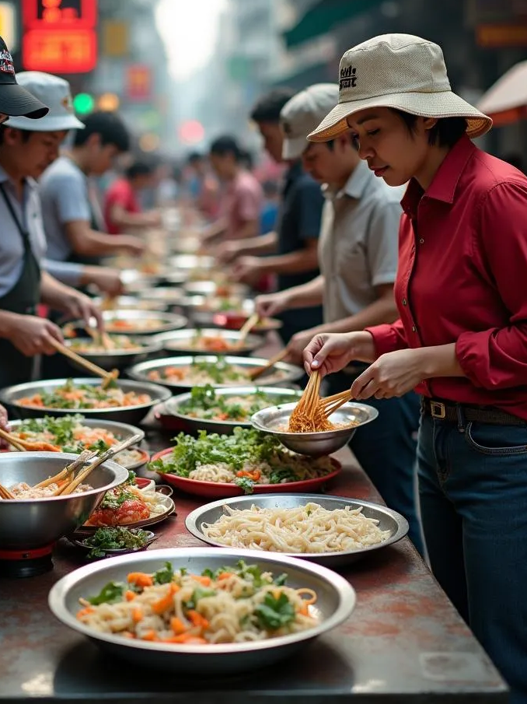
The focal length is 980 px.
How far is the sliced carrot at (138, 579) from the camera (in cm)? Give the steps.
Edge pixels: (126, 577), (153, 582)
True size ≈ 6.2 cm
Size in the image = sqrt((153 - 126)^2 + (582 - 577)^2) = 27 px
Distance = focal length * true size / size in the image = 980 * 6.2 / 27 = 225.0 cm
